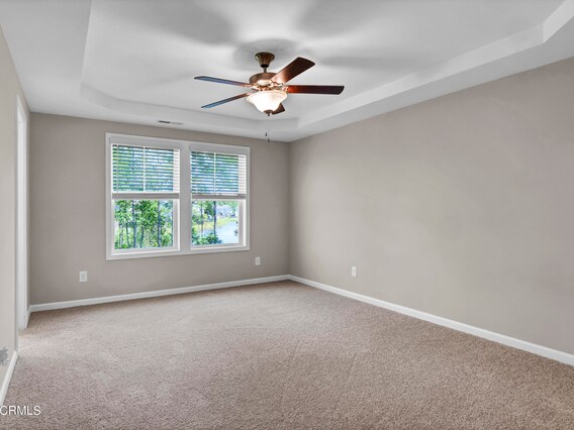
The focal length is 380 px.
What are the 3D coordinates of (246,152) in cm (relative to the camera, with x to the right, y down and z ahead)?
(-64, -97, 582)

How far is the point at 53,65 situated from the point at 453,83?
3.45m

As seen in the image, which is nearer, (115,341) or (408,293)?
(115,341)

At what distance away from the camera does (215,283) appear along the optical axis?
5.56m

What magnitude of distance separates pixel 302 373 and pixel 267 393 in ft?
1.25

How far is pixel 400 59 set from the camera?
10.8 ft

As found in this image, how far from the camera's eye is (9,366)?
2556mm

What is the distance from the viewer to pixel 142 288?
4954 mm

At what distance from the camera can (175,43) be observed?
2920 millimetres

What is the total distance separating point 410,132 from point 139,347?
3.52 metres

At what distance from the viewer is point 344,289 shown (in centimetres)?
518

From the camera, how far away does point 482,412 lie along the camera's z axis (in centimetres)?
227

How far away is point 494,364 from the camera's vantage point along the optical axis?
2947 mm

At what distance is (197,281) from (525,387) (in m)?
4.05

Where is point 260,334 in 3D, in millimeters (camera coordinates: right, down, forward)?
(-258, 1143, 3577)

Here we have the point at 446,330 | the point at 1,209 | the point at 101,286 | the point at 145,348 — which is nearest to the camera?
the point at 1,209

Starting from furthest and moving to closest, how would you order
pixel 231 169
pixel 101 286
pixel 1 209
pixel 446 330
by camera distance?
1. pixel 231 169
2. pixel 101 286
3. pixel 446 330
4. pixel 1 209

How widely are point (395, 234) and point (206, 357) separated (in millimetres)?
2558

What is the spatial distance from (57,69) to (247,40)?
1.58 metres

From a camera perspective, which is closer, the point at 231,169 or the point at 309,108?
the point at 309,108

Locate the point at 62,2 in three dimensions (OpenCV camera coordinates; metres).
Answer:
(-1.26, -1.19, 2.05)

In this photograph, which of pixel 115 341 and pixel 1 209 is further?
pixel 115 341

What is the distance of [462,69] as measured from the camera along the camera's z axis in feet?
10.6
